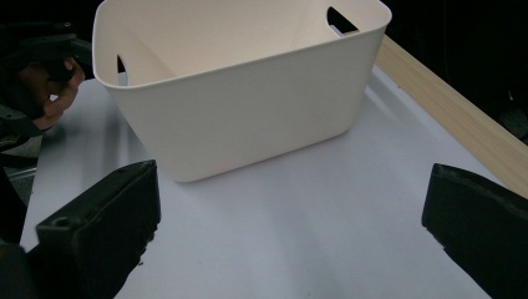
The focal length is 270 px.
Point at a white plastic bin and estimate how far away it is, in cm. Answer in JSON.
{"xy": [243, 90], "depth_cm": 22.5}
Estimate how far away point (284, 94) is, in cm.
24.5
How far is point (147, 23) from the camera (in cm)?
32.2
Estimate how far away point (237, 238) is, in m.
0.270
